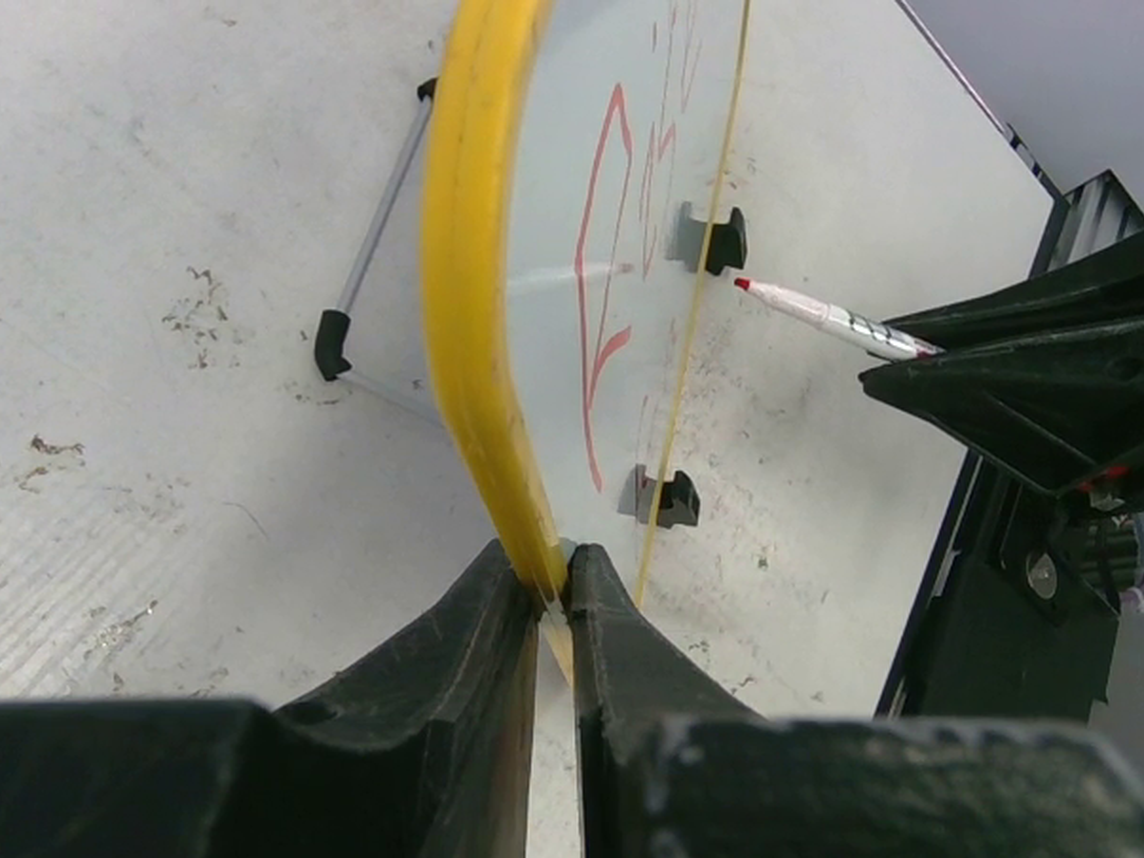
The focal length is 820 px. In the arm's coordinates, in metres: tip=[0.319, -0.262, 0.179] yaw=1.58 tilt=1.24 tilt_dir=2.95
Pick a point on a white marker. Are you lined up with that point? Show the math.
White marker: at (886, 342)
Spot straight below the gripper: (327, 634)
Offset right in the picture ≈ 0.151 m
Offset up in the picture ≈ 0.098 m
Picture right, in the arm's axes = (cos(yaw), sin(yaw)) = (cos(1.58), sin(1.58)) = (-0.009, 1.000)
Picture up, in the arm's axes = (-sin(yaw), cos(yaw)) = (-1.000, -0.009)
Move = offset right · picture right + offset up · picture up = 0.151 · (-0.009, 1.000) + 0.098 · (-1.000, -0.009) = (-0.099, 0.150) m
Target = tip + move = (0.319, -0.262) + (-0.099, 0.150) = (0.220, -0.112) m
Length of the move = √((-0.099)² + 0.150²) = 0.180 m
Lined up (within 0.02 m)? 0.180 ≥ 0.02, so no
